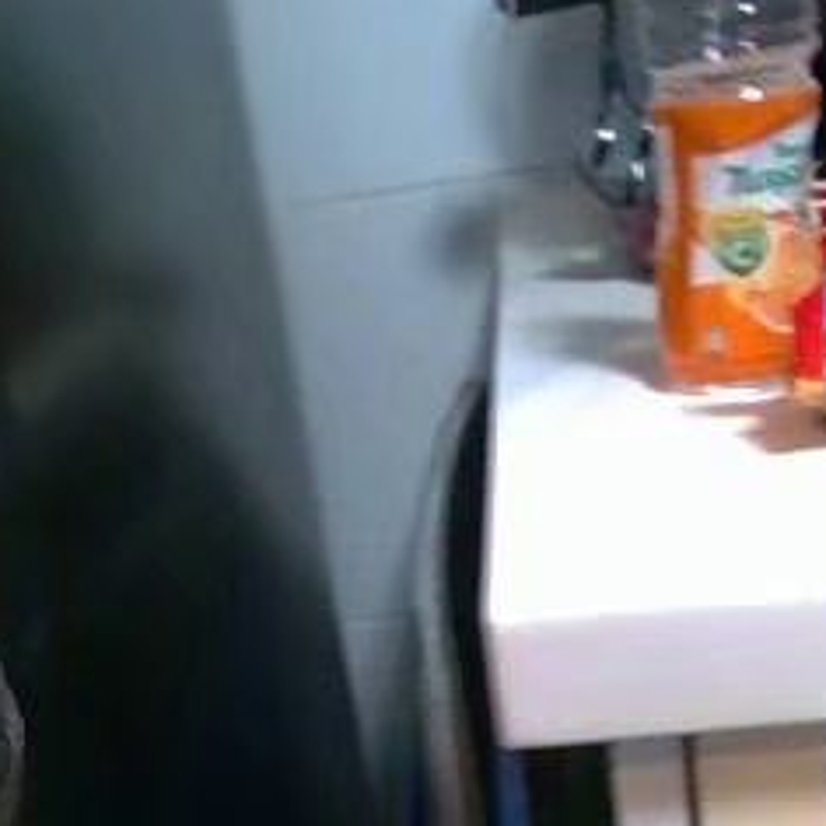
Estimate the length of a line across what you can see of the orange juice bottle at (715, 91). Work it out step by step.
Actual size ≈ 5.3 cm
Endpoints: (648, 94), (816, 88)
Apparent size = √((816 − 648)² + (94 − 88)²) = 168 px
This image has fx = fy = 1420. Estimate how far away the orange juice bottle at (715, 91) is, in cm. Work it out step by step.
Distance from the camera = focal length × actual size ÷ apparent size = 1420 × 5.3 ÷ 168 = 44.8 cm
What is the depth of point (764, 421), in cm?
42.5
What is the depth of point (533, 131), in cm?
85.4
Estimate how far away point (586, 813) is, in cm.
38.6
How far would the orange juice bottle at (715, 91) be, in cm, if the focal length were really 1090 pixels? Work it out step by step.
Distance from the camera = focal length × actual size ÷ apparent size = 1090 × 5.3 ÷ 168 = 34.4 cm
